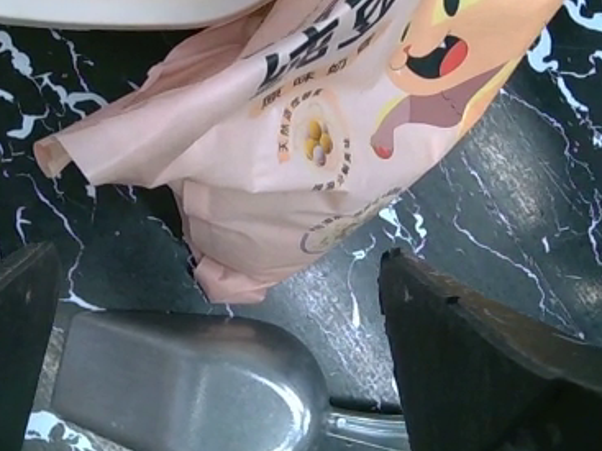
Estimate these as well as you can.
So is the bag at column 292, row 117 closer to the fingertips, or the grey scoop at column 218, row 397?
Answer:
The bag
